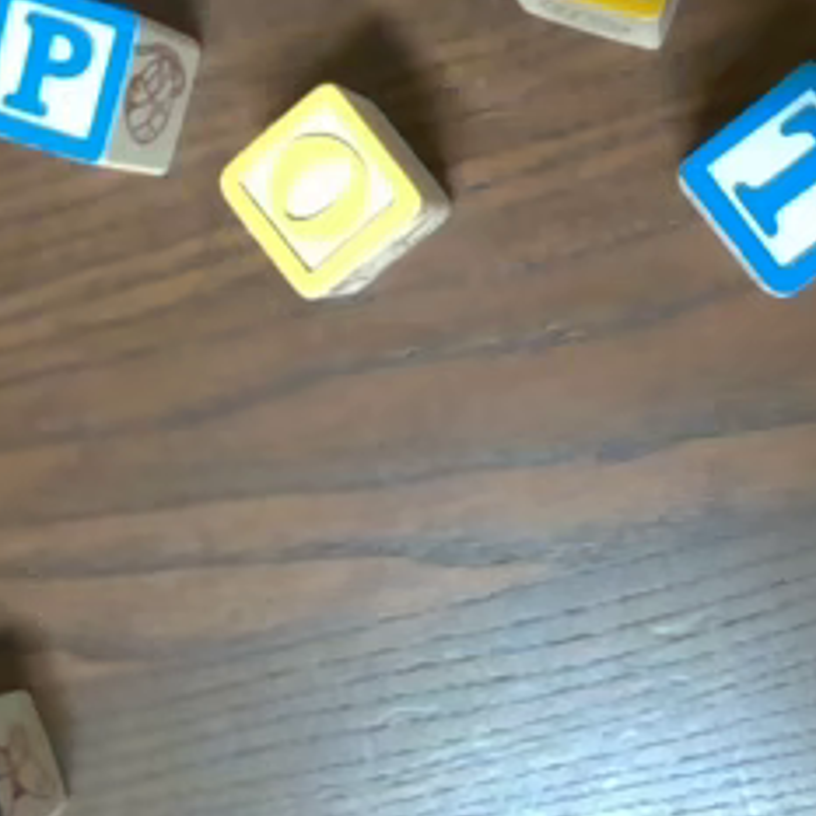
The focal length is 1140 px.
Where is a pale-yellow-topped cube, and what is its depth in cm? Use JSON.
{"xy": [337, 197], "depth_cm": 21.0}
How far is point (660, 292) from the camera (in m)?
0.232
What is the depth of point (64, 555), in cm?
26.1
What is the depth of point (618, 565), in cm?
23.9
